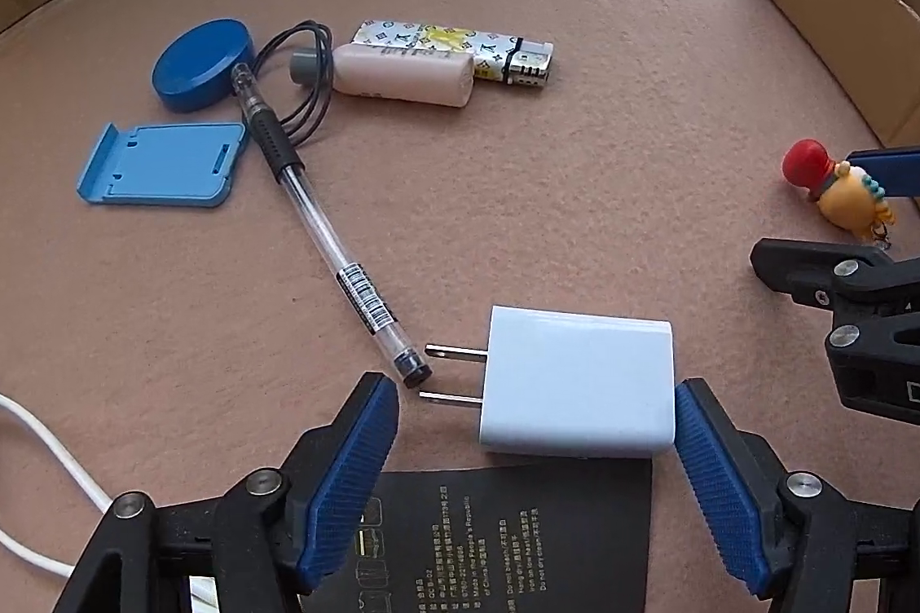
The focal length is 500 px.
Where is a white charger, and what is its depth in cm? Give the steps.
Position in the image: (579, 394)
Edges: (543, 456), (557, 311)
Apparent span = √((557 − 543)² + (456 − 311)²) = 146 px
True span ≈ 3.5 cm
Depth = focal length × true span / apparent span = 500 × 3.5 / 146 = 12.0 cm
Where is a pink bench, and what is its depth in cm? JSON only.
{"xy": [614, 59], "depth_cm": 20.1}
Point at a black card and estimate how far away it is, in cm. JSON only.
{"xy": [500, 557], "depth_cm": 11.1}
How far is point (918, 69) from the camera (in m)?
0.16
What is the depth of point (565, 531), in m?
0.12
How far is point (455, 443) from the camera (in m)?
0.13
